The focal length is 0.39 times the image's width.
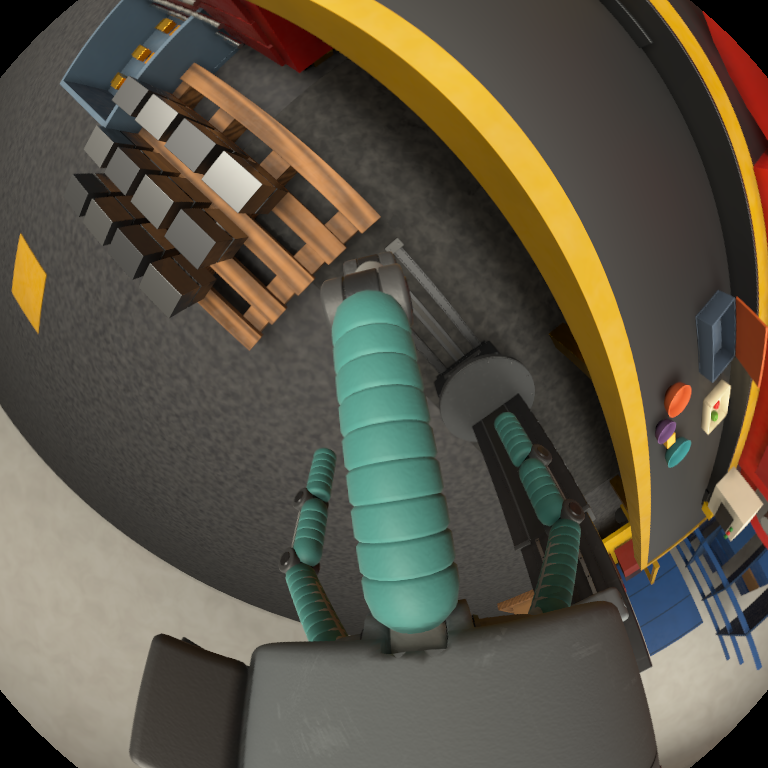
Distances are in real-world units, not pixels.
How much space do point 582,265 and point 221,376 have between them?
1574 millimetres

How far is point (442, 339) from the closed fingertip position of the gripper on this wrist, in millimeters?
1164

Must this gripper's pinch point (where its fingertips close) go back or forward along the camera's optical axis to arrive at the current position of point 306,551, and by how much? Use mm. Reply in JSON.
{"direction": "back", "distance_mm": 46}

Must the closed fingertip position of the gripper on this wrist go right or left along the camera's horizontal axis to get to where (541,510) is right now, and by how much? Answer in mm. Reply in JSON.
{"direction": "right", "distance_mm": 65}

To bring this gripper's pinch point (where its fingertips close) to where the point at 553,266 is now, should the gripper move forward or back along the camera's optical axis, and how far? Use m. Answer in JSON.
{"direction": "forward", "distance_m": 0.255}

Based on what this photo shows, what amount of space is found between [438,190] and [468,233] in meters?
0.215

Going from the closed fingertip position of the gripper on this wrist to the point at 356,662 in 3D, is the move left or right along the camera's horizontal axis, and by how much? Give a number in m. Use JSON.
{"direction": "left", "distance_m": 0.016}

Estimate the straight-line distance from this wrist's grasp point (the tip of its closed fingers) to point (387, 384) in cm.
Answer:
12.9

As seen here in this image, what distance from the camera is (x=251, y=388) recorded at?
4.741 ft

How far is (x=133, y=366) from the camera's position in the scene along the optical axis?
4.455ft

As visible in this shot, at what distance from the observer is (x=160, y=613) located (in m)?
2.303

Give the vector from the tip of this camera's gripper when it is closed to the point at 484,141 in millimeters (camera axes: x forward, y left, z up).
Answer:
(115, -124, 336)

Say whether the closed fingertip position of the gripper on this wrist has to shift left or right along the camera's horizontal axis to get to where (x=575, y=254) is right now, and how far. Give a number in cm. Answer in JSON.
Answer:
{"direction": "right", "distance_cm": 28.3}

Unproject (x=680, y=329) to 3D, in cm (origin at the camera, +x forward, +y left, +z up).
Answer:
(42.5, -67.8, 12.5)

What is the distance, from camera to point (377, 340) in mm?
50

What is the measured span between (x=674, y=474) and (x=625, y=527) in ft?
7.085

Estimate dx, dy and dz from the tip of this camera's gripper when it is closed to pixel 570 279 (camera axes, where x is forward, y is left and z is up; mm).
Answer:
(226, -296, 179)

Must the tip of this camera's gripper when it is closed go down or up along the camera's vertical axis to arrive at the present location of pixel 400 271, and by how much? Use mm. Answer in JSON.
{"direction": "up", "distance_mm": 30}

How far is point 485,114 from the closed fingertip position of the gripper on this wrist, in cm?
39.7

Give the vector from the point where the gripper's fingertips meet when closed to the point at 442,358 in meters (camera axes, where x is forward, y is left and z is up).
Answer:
(1.178, -0.259, 0.125)
